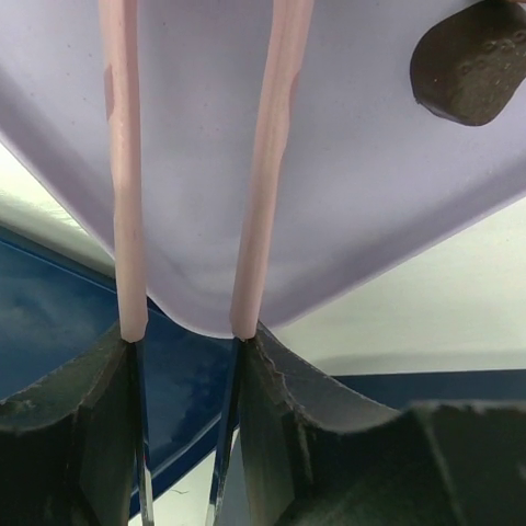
**If this photo were flipped left to right, which half would the chocolate at (477, 52) appear in, left or right?**
left

**Which way should the gripper move sideways to back away from the chocolate at (477, 52), left or right, from the camera's view?**
left

